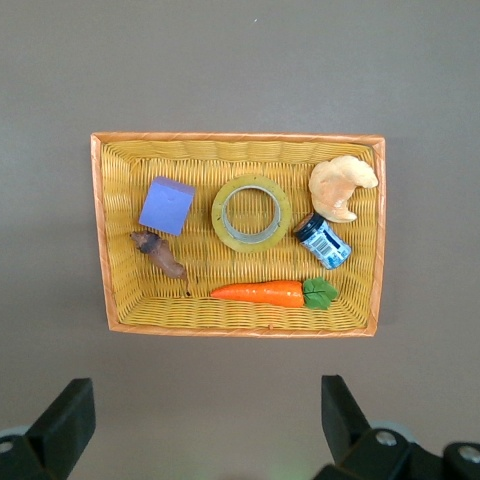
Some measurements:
Input: The tape at pixel (242,242) is the target. How far do I shift sideways and vertically to align in cm?
Output: 2.7 right, then 1.2 up
Input: Which way is the purple cube at pixel (166,207) from the gripper, left or right?
Output: left
Input: What's the image-vertical offset of the purple cube at pixel (166,207) from the gripper's line in the wrist camera in cm?
Output: 6.3 up
Input: Moving forward 20 centimetres along where it's aimed, does the hand stay short of the tape at pixel (242,242)?
Output: yes
Input: By how much should the gripper move forward to bring its tips level with the purple cube at pixel (166,207) in cm? Digits only.
Output: 37.5
